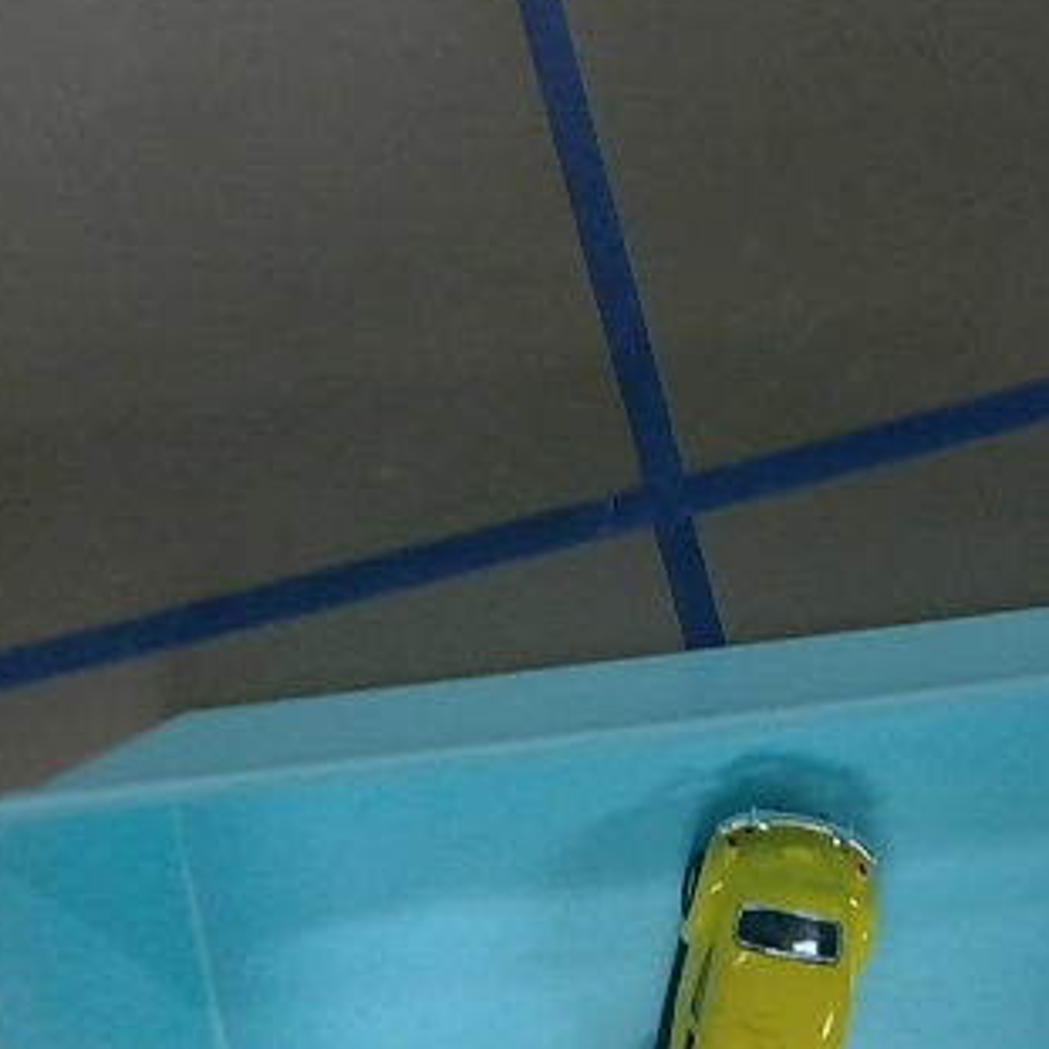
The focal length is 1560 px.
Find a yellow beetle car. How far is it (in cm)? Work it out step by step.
Pixel: (780, 885)
Edge pixels: (666, 999), (845, 1033)
Apparent size = sqrt((845 - 666)^2 + (1033 - 999)^2) = 182 px
Real size ≈ 4.3 cm
Depth = focal length * real size / apparent size = 1560 * 4.3 / 182 = 36.9 cm
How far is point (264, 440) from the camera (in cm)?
37.2
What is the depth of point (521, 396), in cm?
36.9
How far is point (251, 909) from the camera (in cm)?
39.0
